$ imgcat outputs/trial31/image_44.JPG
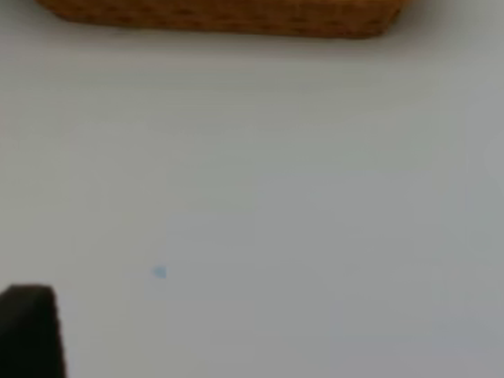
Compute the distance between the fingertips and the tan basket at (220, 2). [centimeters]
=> Approximately 42.0 centimetres.
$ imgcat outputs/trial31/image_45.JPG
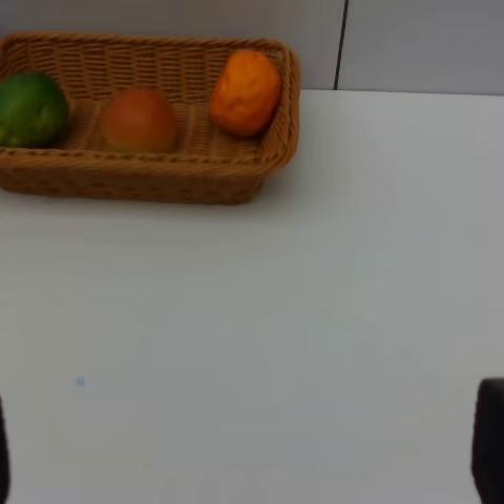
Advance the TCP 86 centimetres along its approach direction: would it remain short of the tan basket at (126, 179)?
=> No.
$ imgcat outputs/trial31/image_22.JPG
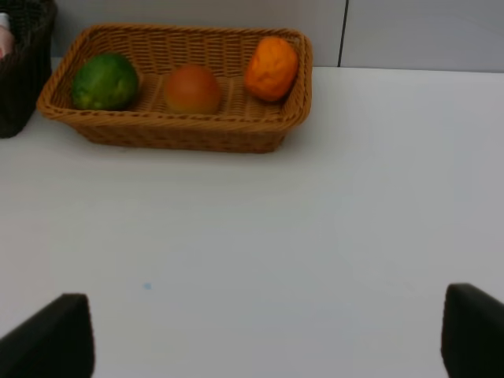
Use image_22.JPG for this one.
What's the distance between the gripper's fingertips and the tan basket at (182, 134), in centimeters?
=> Approximately 42.5 centimetres.
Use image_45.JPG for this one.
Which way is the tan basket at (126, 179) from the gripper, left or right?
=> Left.
